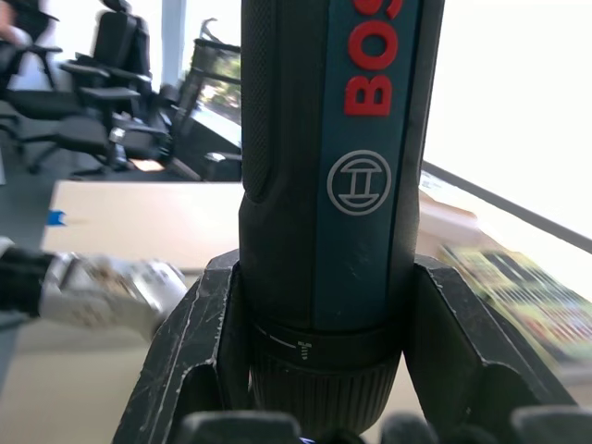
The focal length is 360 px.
> quick check: the point at (396,253) or the point at (489,284) closer to cam?
(A) the point at (489,284) (B) the point at (396,253)
(B)
> quick check: the point at (119,314) or the point at (347,293) closer to cam?
(A) the point at (119,314) (B) the point at (347,293)
(B)
> quick check: the point at (553,308) or the point at (433,300) closer to cam?
(A) the point at (553,308) (B) the point at (433,300)
(B)
> The point at (5,386) — depth?
(A) 0.04 metres (B) 0.15 metres (C) 0.07 metres (D) 0.30 metres
(D)
> how far away is the point at (119,314) from the point at (433,300)
(A) 0.30 metres (B) 0.44 metres
(A)
